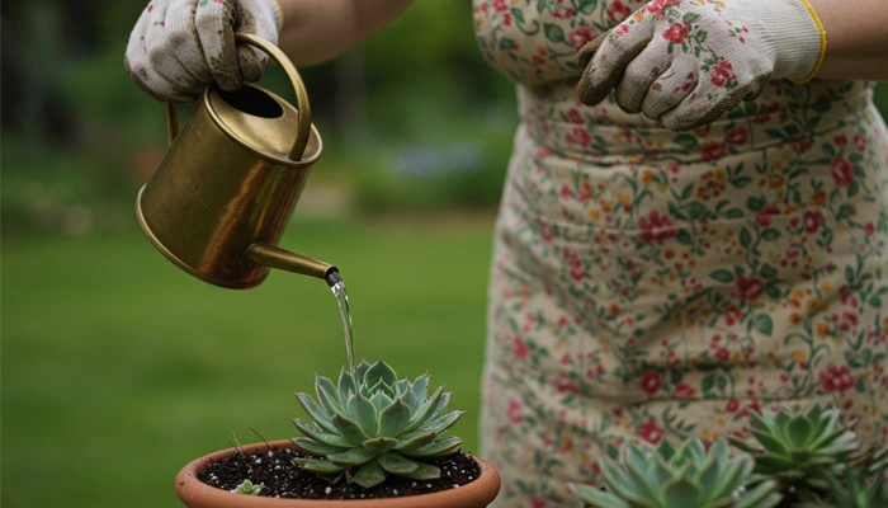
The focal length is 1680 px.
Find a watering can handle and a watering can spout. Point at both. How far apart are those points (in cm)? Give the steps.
Watering can handle: at (293, 81), depth ≈ 137.3 cm
Watering can spout: at (289, 262), depth ≈ 140.3 cm
Difference in the image plane ≈ 14.8 cm
Depth difference = 140.3 - 137.3 = 3.0 cm
Straight-line distance = √(difference in the image plane² + depth difference²) = √(14.8² + 3.0²) = 15.1 cm
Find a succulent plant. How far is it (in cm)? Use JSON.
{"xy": [376, 426], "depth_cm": 121.2}
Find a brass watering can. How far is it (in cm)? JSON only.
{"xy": [235, 183], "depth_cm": 140.5}
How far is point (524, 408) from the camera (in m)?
1.776
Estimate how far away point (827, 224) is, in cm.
161.6
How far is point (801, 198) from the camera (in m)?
1.608
